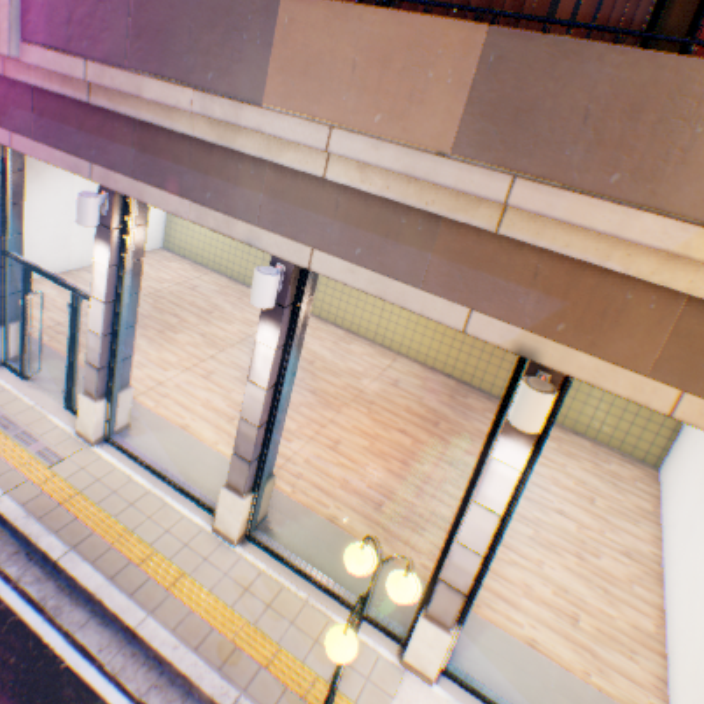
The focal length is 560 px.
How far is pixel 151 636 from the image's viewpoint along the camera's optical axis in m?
6.68

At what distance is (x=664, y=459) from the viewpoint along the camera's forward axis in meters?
12.4

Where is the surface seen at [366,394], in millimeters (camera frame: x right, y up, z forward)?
(245, -840, 12410)

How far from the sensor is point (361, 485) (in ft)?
32.4

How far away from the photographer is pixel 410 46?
15.2 ft

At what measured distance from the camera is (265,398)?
23.0ft

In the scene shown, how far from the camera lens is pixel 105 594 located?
22.7ft

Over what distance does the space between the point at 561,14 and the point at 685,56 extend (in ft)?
6.75

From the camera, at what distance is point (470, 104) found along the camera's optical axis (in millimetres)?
4621

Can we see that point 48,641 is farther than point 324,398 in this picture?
No

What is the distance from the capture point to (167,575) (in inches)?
290

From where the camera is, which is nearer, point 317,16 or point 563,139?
point 563,139

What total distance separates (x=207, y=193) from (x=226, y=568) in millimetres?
4909

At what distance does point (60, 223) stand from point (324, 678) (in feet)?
37.6

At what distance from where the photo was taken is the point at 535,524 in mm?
10286

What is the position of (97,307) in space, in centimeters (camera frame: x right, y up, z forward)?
(-376, 67, 783)

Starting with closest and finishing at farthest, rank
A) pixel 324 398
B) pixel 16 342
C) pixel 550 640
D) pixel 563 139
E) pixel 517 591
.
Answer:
pixel 563 139
pixel 550 640
pixel 517 591
pixel 16 342
pixel 324 398

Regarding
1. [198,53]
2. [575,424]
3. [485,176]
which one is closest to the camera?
[485,176]

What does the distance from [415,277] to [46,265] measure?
37.2 feet

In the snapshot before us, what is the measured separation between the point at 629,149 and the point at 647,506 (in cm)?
908

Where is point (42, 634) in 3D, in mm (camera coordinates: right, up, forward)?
(-3559, -3187, 6511)

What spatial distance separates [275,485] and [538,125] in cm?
679
